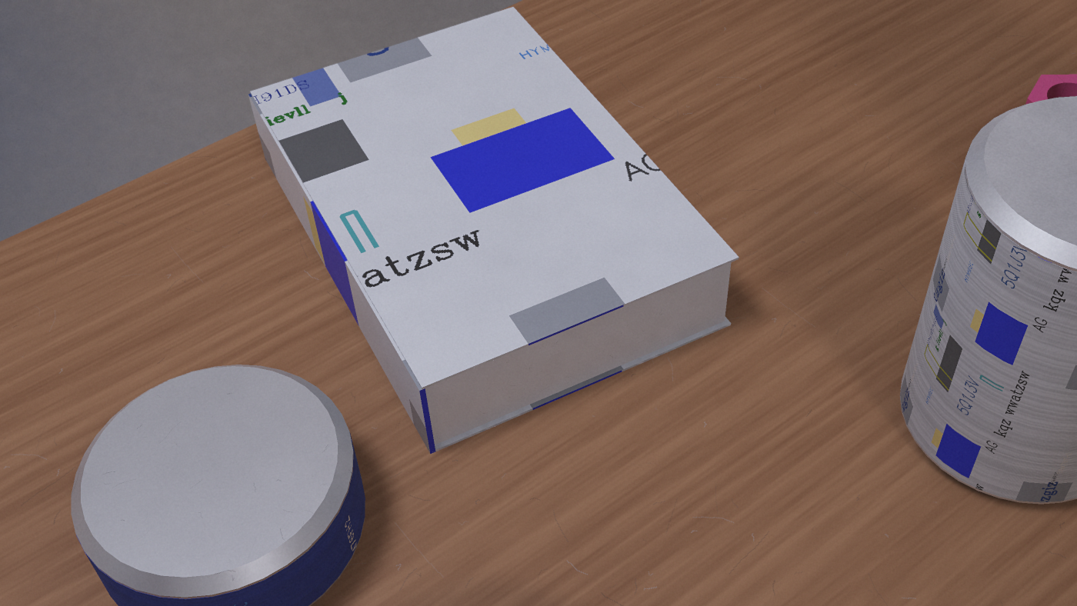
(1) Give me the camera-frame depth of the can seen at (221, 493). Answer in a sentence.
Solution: The range from the camera to the can seen at (221, 493) is 0.361 m.
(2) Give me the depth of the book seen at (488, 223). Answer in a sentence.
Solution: The range from the camera to the book seen at (488, 223) is 0.436 m.
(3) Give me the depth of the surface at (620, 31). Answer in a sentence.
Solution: The range from the camera to the surface at (620, 31) is 0.572 m.
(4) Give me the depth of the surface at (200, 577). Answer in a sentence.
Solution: The range from the camera to the surface at (200, 577) is 0.343 m.
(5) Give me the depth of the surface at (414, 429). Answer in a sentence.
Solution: The range from the camera to the surface at (414, 429) is 0.418 m.
